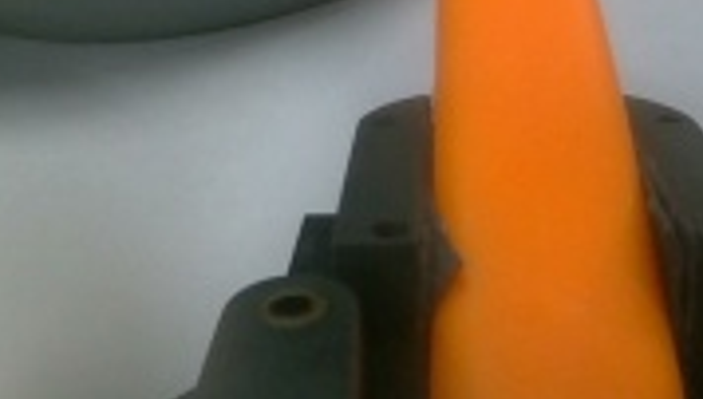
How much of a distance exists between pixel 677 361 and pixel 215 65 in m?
0.169

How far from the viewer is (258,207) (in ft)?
0.619

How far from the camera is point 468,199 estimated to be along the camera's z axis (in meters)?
0.088

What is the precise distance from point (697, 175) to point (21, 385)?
0.426 feet

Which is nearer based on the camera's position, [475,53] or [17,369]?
[475,53]

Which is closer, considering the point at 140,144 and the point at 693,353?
the point at 693,353

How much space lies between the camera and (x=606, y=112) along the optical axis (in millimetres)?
93

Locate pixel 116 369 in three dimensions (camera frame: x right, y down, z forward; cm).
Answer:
(-4.2, 3.1, 16.6)

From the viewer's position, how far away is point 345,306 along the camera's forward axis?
0.235ft

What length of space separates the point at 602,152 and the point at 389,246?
2.8 centimetres

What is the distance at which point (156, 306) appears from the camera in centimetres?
17.4

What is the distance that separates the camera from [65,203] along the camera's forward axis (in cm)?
19.7

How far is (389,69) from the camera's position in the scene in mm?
216

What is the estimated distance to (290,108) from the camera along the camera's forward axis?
21.0 cm

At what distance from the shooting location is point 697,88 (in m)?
0.196

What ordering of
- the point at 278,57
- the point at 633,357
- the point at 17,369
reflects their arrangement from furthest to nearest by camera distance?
the point at 278,57
the point at 17,369
the point at 633,357

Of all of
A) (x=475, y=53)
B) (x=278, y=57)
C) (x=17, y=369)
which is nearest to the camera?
(x=475, y=53)

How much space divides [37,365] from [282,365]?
0.117 meters

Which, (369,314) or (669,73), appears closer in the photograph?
(369,314)

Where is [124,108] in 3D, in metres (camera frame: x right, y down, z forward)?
(-0.055, -0.023, 0.218)

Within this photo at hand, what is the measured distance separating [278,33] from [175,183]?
0.187 feet

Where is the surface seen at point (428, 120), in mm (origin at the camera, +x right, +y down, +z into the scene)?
(10, -10, 108)
